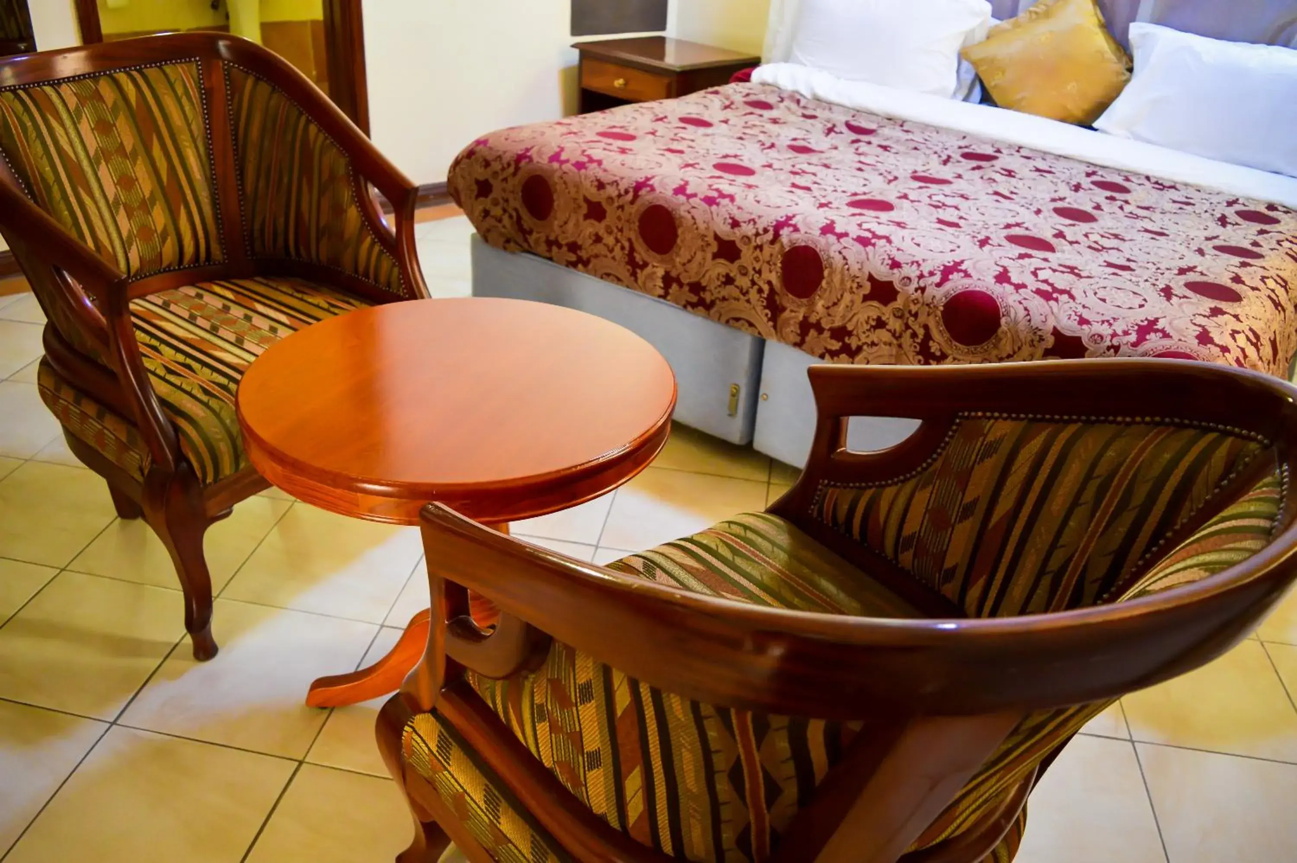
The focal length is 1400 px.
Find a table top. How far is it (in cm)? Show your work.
Pixel: (455, 410)
Endpoints: (241, 418), (673, 402)
Size in pixels = √((673 − 241)² + (418 − 402)²) = 432 px
Real size ≈ 54.0 cm
Depth = focal length × real size ÷ size in pixels = 1400 × 54.0 ÷ 432 = 175.0 cm
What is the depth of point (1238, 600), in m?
1.103
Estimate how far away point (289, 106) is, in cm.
232.6
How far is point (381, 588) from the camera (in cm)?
225.8
